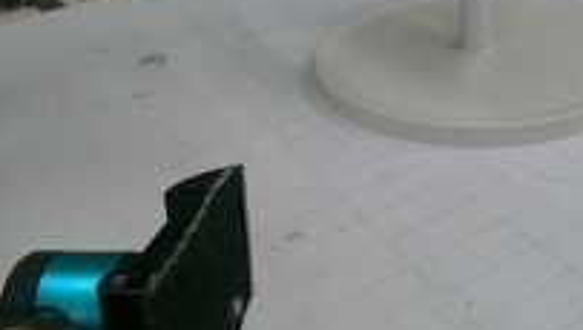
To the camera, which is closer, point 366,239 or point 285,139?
point 366,239

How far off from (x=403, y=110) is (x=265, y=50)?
151 millimetres

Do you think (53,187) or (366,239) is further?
(53,187)

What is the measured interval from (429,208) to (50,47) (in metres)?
0.357

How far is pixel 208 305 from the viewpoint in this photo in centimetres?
8.6

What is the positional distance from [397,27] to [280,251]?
0.733 ft

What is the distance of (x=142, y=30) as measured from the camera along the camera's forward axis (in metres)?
0.519

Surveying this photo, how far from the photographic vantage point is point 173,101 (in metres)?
0.404

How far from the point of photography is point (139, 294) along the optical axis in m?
0.070

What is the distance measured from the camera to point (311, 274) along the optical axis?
25.3 cm

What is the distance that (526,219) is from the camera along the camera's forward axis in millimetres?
260

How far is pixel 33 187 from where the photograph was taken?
34.0 centimetres

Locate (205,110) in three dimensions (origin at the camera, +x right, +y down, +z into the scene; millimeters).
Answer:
(-50, -33, 388)

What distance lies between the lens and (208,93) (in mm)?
408

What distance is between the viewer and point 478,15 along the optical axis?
372 mm

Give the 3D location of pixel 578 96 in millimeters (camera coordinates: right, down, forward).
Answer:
(153, -37, 318)

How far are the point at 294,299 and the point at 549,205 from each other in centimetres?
12.0

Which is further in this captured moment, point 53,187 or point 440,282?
point 53,187

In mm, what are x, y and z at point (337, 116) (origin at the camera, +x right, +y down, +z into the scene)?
(27, -28, 359)

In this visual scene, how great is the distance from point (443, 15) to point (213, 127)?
0.187 m

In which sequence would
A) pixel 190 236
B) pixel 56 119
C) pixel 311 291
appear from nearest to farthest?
pixel 190 236 → pixel 311 291 → pixel 56 119

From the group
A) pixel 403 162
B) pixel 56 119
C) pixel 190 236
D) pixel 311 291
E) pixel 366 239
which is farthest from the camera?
pixel 56 119

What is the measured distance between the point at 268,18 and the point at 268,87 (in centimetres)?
12.5
